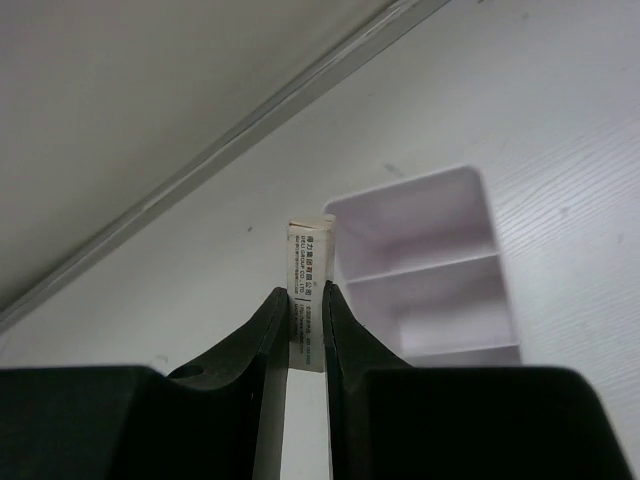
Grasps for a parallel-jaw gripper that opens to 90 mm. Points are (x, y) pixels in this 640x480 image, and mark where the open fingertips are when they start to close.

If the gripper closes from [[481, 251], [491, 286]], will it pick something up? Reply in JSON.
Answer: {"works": true}

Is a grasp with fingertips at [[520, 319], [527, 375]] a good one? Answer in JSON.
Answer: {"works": false, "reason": "misses"}

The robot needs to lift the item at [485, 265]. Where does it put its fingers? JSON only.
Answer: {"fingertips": [[475, 246], [485, 294]]}

